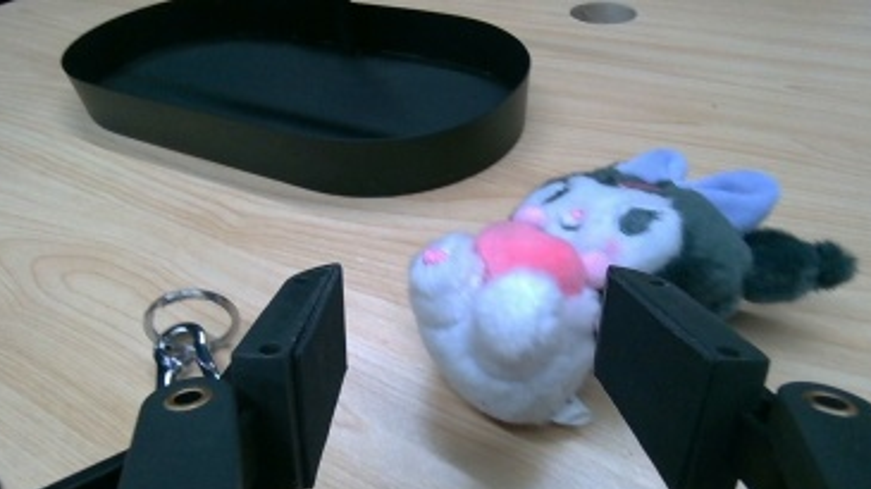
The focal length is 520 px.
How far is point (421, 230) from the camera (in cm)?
22.3
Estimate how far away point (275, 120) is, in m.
0.30
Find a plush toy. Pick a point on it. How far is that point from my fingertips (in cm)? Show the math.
Where the fingertips would meet: pixel (469, 316), depth ≈ 11.2 cm
Plush toy: pixel (504, 285), depth ≈ 13.3 cm
Ahead = object depth - fingertip depth = 13.3 - 11.2 = 2.1 cm
Right of the fingertips ≈ 1.1 cm
Down from the fingertips ≈ -0.7 cm
Distance = sqrt(ahead^2 + right^2 + down^2) = sqrt(2.1^2 + 1.1^2 + (-0.7)^2) = 2.5 cm
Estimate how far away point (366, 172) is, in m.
0.23
